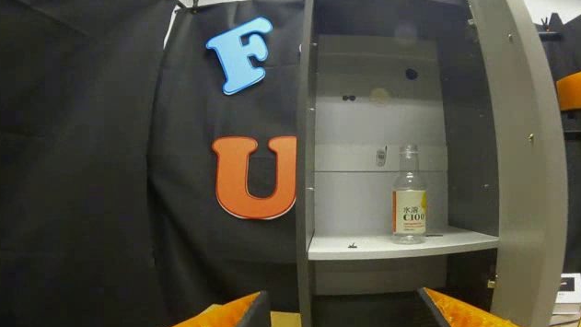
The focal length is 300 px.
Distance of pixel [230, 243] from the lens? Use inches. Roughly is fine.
38 in.
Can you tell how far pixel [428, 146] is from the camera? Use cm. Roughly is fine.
73 cm.
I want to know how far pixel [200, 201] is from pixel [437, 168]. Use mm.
783 mm.
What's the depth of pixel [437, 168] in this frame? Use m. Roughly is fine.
0.72 m.
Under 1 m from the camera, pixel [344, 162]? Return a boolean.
True
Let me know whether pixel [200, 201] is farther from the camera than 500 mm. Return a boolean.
True
